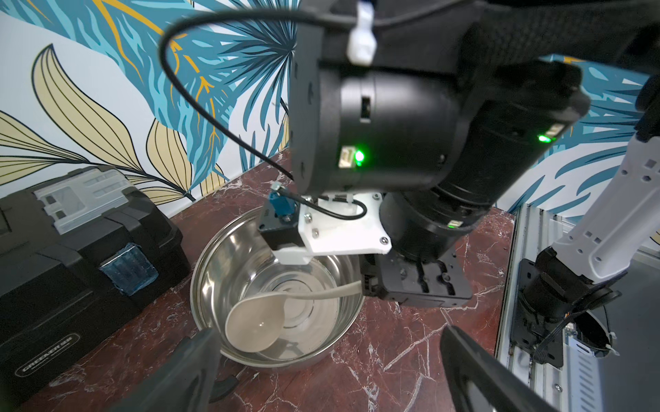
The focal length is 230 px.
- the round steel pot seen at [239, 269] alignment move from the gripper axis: 16.3 cm left, 19.8 cm down
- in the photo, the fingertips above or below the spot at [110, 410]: Above
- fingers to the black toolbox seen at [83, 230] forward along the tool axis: 19.8 cm
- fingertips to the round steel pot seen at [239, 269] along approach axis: 26.1 cm
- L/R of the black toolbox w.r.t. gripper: Left
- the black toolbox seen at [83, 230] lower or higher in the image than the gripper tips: Higher
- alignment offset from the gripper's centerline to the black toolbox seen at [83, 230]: 32.9 cm left, 8.0 cm down
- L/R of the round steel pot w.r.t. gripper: Left
